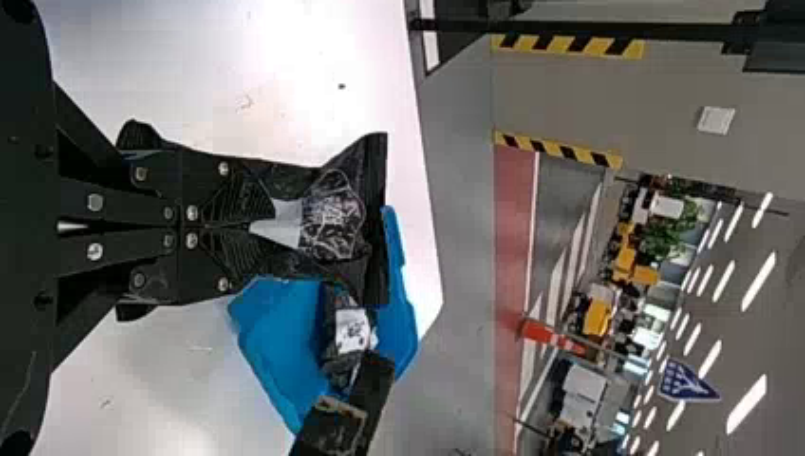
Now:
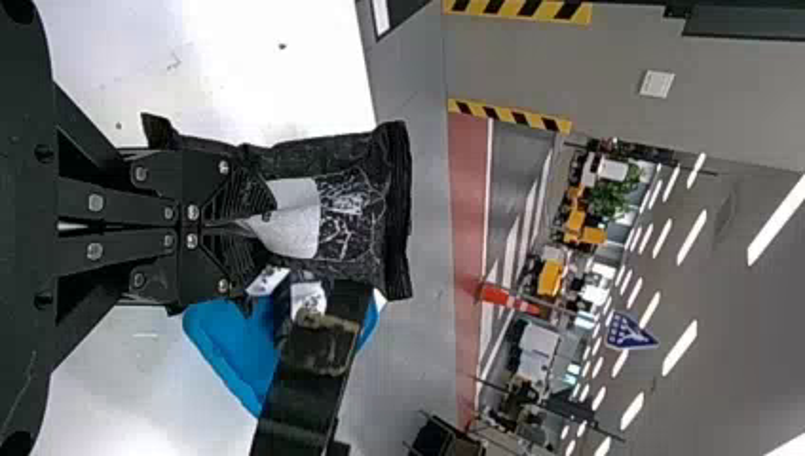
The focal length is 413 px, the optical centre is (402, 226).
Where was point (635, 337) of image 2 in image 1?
[692, 388]
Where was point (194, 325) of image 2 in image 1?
[248, 343]
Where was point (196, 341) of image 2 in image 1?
[248, 356]
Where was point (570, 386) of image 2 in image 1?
[618, 437]
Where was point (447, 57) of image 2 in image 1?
[494, 92]
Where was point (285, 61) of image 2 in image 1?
[344, 100]
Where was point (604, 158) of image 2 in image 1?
[658, 194]
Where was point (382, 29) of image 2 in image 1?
[432, 64]
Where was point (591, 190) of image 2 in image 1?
[643, 227]
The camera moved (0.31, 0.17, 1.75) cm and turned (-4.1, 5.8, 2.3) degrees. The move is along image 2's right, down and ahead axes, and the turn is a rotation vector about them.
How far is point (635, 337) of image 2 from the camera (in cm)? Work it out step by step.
In image 1: (692, 388)
Lens distortion: small
With the camera's turn undone = (692, 388) rotated by (4.1, -5.8, -2.3) degrees = (633, 336)
Disparity in x = 633 - 635 = -2 px, too small to triangulate
Depth by eye ~ 431.1 cm
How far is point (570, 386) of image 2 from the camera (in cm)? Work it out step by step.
In image 1: (618, 437)
Lens distortion: small
With the camera's turn undone = (618, 437) rotated by (4.1, -5.8, -2.3) degrees = (568, 385)
Disparity in x = 568 - 570 = -2 px, too small to triangulate
Depth by eye ~ 759.6 cm
